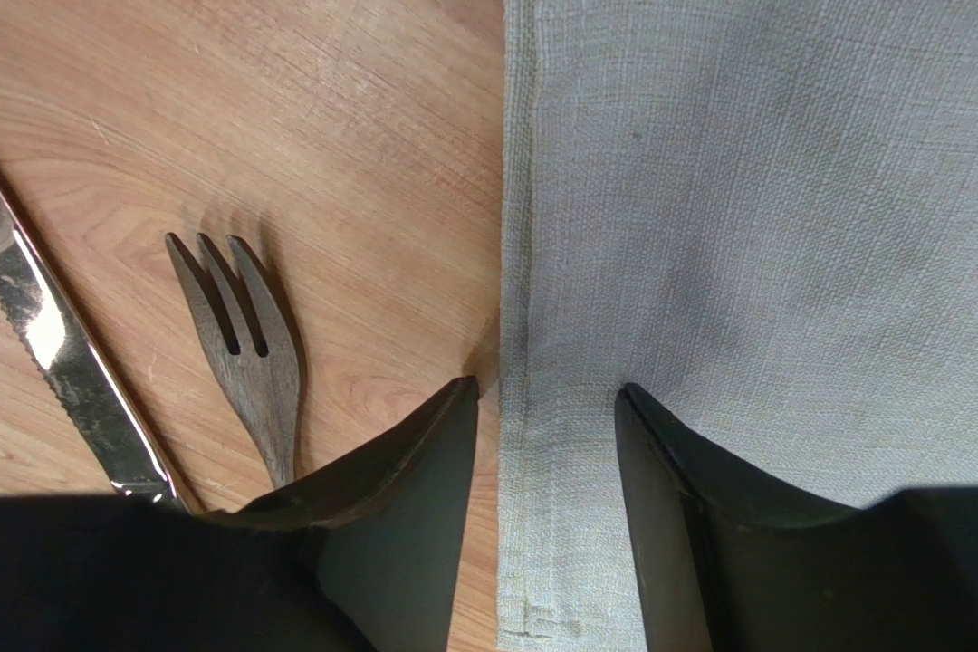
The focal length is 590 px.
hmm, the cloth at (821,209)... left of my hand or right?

Should be right.

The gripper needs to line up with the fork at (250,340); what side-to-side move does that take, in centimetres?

Approximately 7.2 centimetres left.

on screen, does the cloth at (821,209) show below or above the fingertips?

In the picture, the cloth at (821,209) is above the fingertips.

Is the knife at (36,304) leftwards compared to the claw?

Yep

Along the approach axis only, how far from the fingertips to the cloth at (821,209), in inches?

0.6 inches.

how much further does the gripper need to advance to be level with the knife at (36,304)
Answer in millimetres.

10 millimetres along the approach axis.

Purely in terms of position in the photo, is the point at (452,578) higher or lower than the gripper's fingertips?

In the photo, the point at (452,578) appears lower than the gripper's fingertips.

